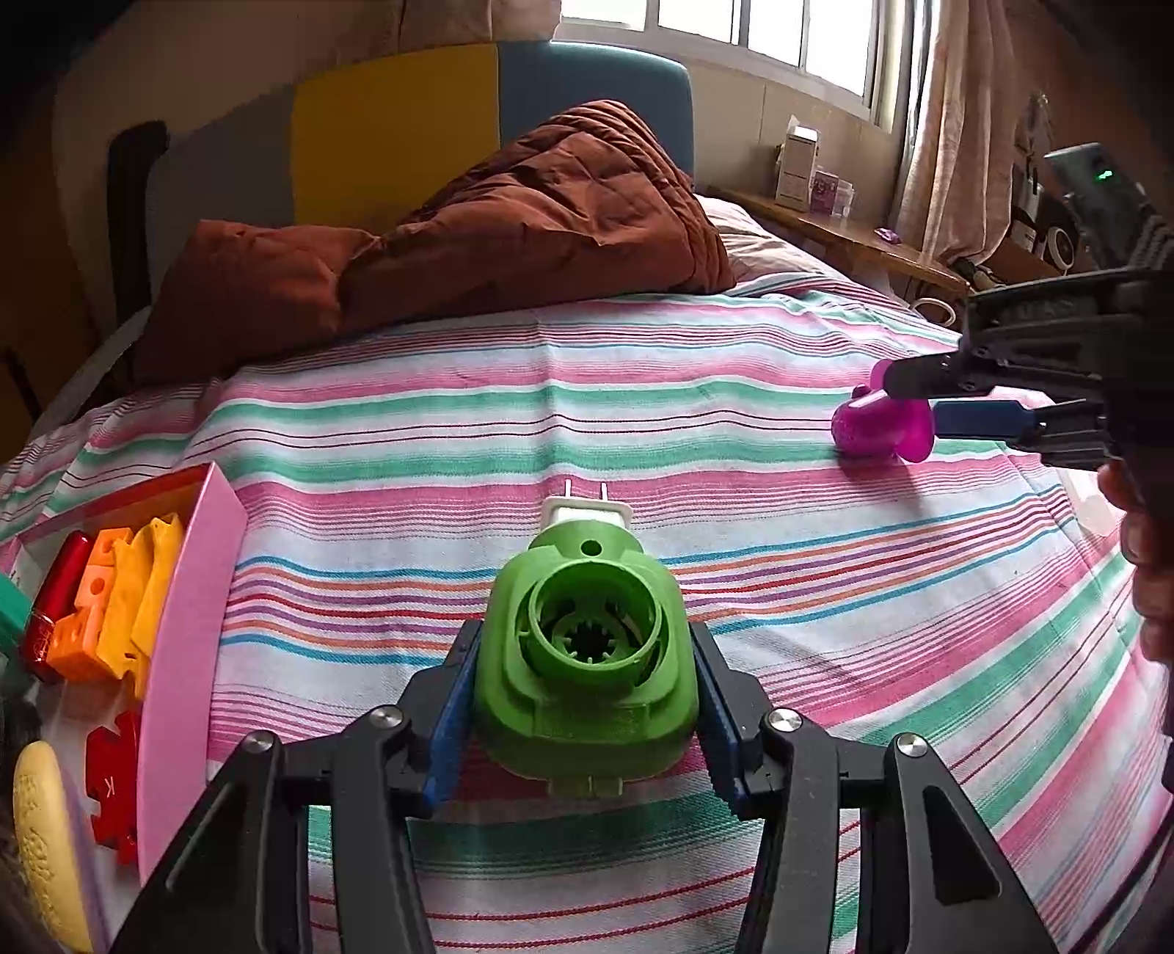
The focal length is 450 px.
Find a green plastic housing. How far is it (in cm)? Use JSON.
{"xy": [585, 697], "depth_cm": 8.2}
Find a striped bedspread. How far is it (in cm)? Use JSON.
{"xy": [939, 597], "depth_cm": 14.3}
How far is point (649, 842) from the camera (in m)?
0.088
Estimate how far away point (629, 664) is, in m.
0.079
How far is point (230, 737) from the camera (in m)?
0.088
